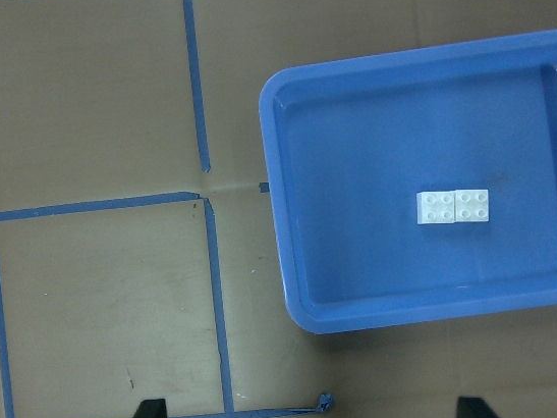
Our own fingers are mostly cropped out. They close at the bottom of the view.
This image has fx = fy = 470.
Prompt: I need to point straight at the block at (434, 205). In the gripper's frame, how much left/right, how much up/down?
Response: To line the gripper up with the block at (434, 205) in its own frame, it should move 14.2 centimeters right and 5.0 centimeters up.

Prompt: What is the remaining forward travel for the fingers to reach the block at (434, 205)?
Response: About 32.3 centimeters, forward only.

